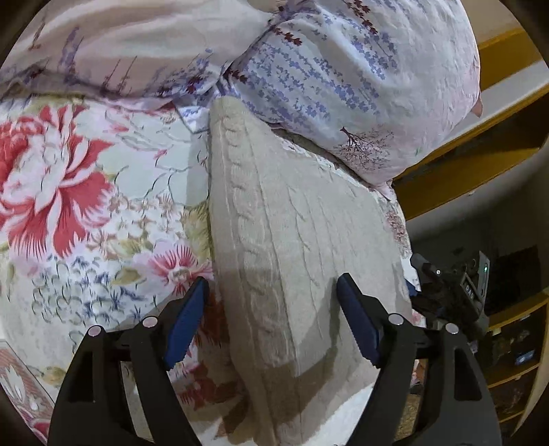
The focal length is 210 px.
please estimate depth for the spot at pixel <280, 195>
~12.9 cm.
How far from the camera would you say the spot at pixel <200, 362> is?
~9.6 cm.
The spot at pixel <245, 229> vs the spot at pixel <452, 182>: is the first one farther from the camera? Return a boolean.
False
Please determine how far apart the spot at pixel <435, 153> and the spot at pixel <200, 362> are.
~81.8 cm.
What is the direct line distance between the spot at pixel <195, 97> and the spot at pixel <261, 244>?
~14.1 cm.
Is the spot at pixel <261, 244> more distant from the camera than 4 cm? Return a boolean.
True
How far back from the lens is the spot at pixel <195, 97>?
~15.0 cm.
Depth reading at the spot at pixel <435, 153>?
~54.6 cm.
